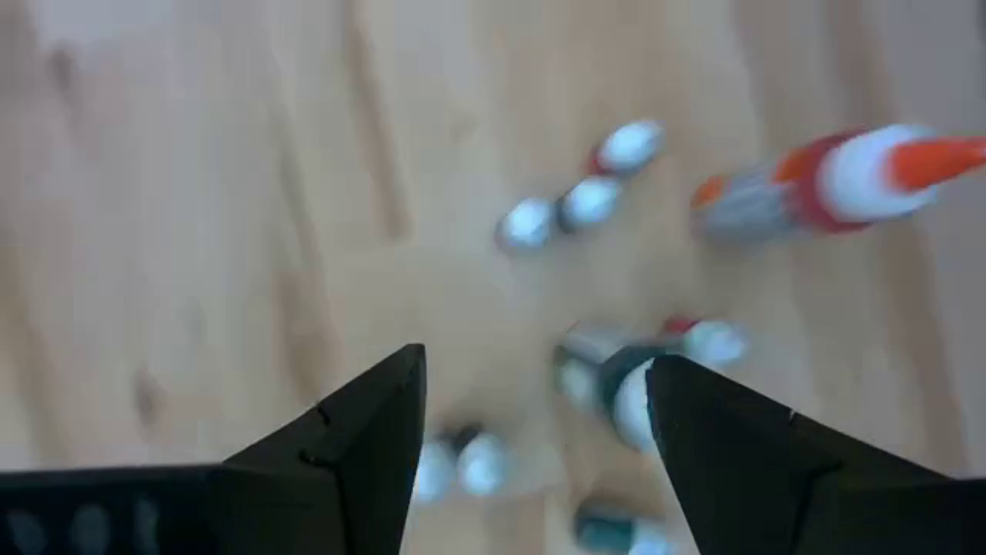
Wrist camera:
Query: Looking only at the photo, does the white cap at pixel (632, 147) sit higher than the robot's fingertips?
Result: Yes.
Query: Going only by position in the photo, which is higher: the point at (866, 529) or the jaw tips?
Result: In the photo, the jaw tips appear higher than the point at (866, 529).
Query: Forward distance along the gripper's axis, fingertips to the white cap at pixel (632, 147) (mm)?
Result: Roughly 109 millimeters.
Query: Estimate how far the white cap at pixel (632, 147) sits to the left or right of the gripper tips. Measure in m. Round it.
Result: I'd say 0.04 meters right.
